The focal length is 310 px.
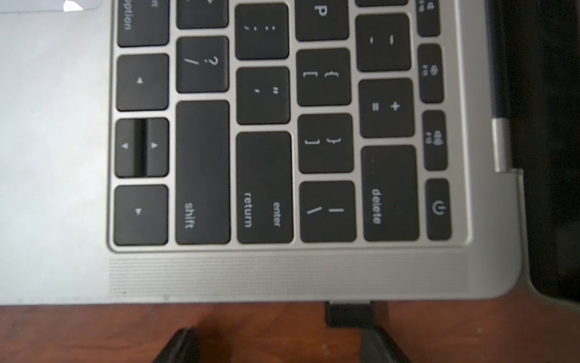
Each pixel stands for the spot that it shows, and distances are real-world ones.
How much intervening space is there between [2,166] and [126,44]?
52mm

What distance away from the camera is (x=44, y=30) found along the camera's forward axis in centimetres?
8.9

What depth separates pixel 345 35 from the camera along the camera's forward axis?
0.091 m

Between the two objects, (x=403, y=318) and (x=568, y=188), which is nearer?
(x=568, y=188)

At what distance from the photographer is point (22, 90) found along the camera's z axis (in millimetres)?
90

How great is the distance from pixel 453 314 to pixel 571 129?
0.060 m

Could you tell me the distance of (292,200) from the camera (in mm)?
95

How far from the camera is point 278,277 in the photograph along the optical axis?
97mm

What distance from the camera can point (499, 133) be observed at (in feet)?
0.303

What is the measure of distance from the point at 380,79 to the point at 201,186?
0.203 ft

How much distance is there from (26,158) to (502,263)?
14.8 cm

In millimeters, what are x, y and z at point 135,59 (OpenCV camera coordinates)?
(-47, -35, 90)

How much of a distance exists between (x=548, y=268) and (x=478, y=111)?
0.044 meters

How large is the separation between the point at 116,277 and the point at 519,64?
13.1 cm

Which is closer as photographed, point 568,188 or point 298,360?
point 568,188

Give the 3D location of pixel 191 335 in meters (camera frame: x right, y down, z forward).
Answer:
(-0.028, 0.041, 0.090)

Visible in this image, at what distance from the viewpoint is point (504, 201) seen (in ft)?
0.314

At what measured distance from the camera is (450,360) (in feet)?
0.343

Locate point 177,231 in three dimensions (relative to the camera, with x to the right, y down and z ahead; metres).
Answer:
(-0.034, 0.014, 0.094)

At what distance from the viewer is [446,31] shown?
93mm
